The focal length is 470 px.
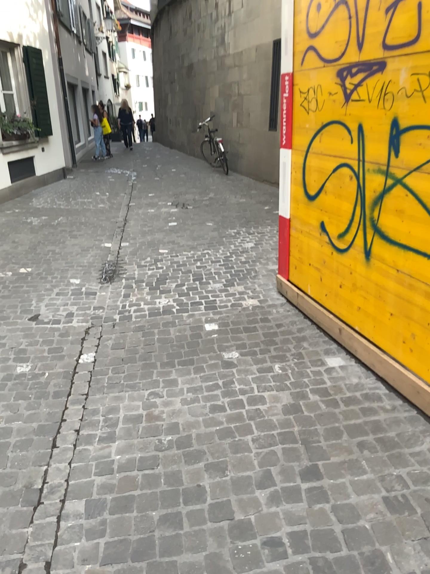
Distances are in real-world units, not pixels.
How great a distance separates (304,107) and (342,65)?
0.52 m

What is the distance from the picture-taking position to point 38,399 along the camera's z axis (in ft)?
8.66

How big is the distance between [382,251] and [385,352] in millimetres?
570

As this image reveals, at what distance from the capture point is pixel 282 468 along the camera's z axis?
2.06 meters

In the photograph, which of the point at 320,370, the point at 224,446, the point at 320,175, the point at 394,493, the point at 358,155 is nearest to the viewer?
the point at 394,493

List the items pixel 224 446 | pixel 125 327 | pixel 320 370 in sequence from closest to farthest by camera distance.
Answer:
pixel 224 446 → pixel 320 370 → pixel 125 327

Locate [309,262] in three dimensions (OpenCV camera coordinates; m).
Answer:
(0.68, -0.13, 3.41)

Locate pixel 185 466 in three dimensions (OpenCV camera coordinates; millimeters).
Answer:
(-125, 826, 2113)

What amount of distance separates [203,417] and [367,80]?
1914mm

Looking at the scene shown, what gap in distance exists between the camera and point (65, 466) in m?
2.15

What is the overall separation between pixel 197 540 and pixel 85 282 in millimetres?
2958

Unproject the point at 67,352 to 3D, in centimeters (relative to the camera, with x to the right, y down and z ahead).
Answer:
(-97, 47, 312)

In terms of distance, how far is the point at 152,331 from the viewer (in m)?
3.38

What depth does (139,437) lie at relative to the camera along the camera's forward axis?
91.3 inches

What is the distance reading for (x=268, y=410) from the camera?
244 cm

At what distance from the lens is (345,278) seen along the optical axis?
2945 millimetres

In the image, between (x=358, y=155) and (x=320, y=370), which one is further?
(x=320, y=370)

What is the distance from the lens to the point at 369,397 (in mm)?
2492

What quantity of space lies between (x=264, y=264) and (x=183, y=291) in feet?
3.11

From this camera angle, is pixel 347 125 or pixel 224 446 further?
pixel 347 125

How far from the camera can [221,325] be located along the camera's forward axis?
11.2 ft

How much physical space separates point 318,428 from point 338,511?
0.49 meters

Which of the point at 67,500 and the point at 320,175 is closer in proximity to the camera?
the point at 67,500
